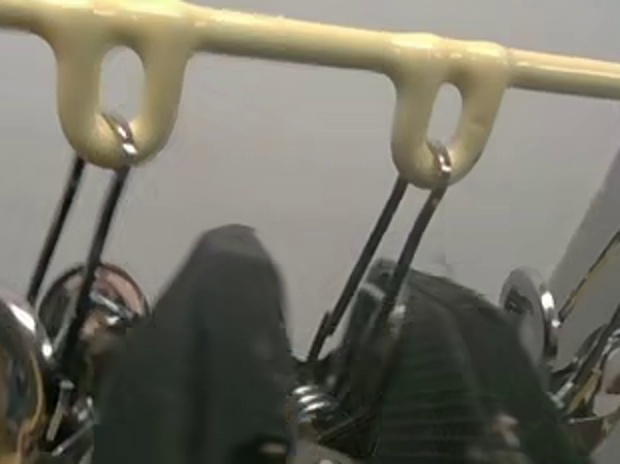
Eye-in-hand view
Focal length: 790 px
Now find how far the spot at (363, 451) is from the spot at (81, 121). Report lengths in mm. Tell me briefly.
Answer: Looks like 58 mm.
What is the distance between the camera and the spot at (385, 453) in mm? Tell me briefly.
Answer: Roughly 85 mm from the viewpoint.
The spot at (387, 431) and the spot at (81, 121): which one is nearer to the camera? Tell me briefly.
Answer: Should be the spot at (387, 431).
In this picture, how far from the camera is the spot at (429, 161) in mm? Tell me briefly.
Answer: About 141 mm.
